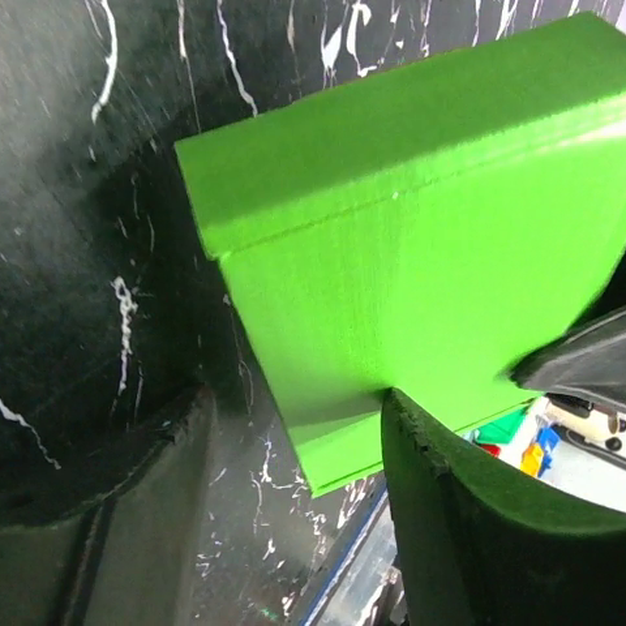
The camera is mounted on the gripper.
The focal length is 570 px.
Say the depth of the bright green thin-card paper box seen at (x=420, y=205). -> 9.4 cm
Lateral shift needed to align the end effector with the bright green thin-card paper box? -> 2.2 cm right
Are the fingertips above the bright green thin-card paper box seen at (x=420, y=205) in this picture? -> no
